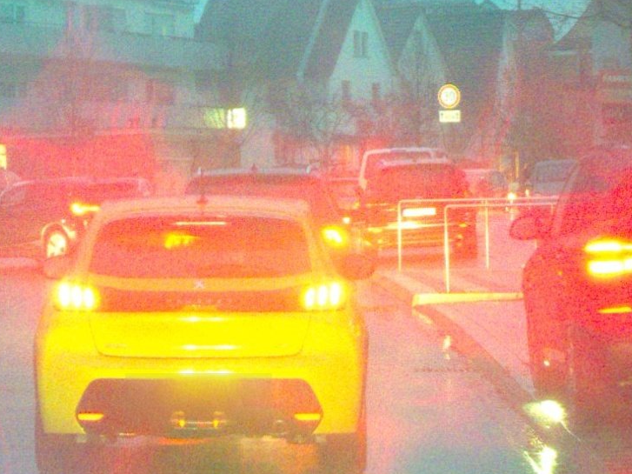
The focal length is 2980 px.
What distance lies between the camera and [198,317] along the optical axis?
1452 cm

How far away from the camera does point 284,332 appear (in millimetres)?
14640

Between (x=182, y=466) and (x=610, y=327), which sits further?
(x=610, y=327)

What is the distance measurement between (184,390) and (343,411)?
0.79 m

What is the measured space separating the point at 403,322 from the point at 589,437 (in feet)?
10.3

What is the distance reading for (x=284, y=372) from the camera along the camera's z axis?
14.5 meters

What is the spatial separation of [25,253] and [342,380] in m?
1.67

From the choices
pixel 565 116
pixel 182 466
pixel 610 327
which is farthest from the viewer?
pixel 565 116

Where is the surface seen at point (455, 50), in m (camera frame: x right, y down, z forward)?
(3.61, -4.80, 77.45)

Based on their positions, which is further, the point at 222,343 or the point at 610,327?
the point at 610,327

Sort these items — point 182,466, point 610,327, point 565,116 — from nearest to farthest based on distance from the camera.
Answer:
point 182,466, point 610,327, point 565,116

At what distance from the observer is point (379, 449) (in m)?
14.7

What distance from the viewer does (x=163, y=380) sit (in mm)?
14504

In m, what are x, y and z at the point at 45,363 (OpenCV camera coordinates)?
(-1.32, 0.61, 14.50)

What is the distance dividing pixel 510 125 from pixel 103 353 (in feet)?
207

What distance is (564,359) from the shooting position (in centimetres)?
2087

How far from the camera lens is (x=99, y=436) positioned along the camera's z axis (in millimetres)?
14562

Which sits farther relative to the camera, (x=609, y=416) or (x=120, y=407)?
(x=609, y=416)

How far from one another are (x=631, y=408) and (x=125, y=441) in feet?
12.9

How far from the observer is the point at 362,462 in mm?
14643

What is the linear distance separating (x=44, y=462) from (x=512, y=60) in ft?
208

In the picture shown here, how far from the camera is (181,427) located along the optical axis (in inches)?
571

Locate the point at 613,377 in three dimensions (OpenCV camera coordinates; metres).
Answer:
(1.74, 0.81, 17.52)
